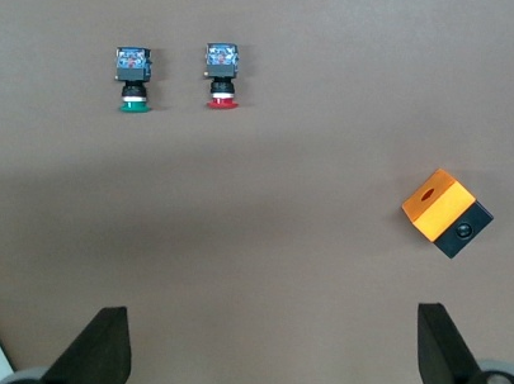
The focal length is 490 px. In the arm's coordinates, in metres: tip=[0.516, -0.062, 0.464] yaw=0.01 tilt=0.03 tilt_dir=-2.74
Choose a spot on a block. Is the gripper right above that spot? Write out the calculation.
Block: pixel (446, 212)
Spot straight below the gripper: (305, 134)
Gap right in the image: about 0.164 m
Gap up in the image: about -0.084 m
Image right, in the arm's axes = (cos(yaw), sin(yaw)) = (cos(0.01), sin(0.01)) = (1.000, 0.010)
Image up, in the arm's axes = (-sin(yaw), cos(yaw)) = (-0.010, 1.000)
Move = gap right * image right + gap up * image up = 0.164 * (1.000, 0.010) + (-0.084) * (-0.010, 1.000) = (0.165, -0.082) m
Target = tip + move = (0.516, -0.062) + (0.165, -0.082) = (0.681, -0.144) m
Distance to move = sqrt(0.165^2 + (-0.082)^2) = 0.184 m
Lined up (within 0.02 m)? 0.184 >= 0.02, so no
